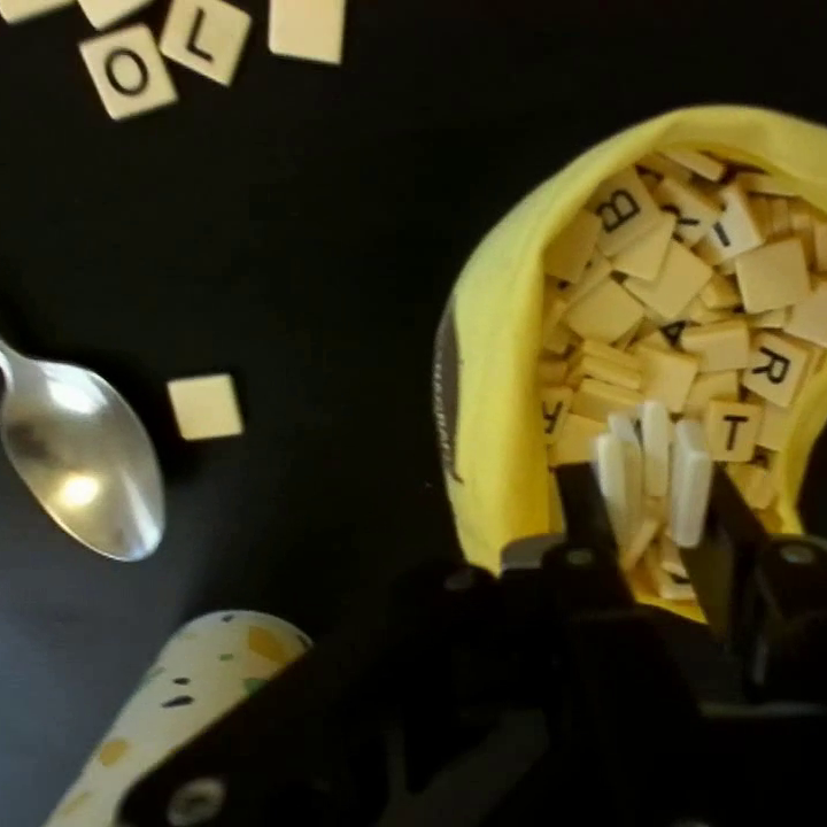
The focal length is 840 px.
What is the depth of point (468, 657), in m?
0.116
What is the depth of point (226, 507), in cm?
27.3
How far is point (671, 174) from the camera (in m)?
0.219
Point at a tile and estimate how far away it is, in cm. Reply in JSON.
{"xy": [128, 76], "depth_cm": 22.4}
